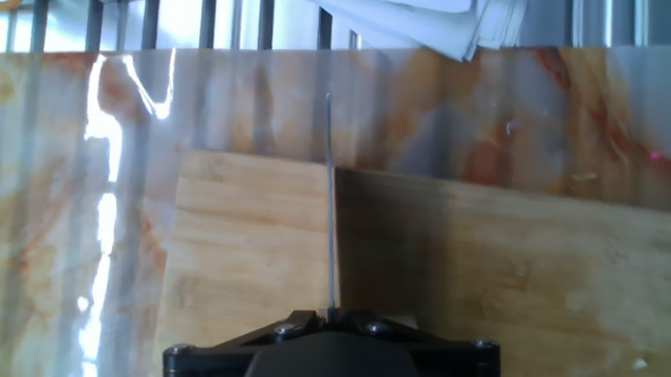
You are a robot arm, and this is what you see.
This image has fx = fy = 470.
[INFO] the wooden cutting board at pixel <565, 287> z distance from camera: 10.9 in
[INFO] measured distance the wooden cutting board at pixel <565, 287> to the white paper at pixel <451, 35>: 6.6 in
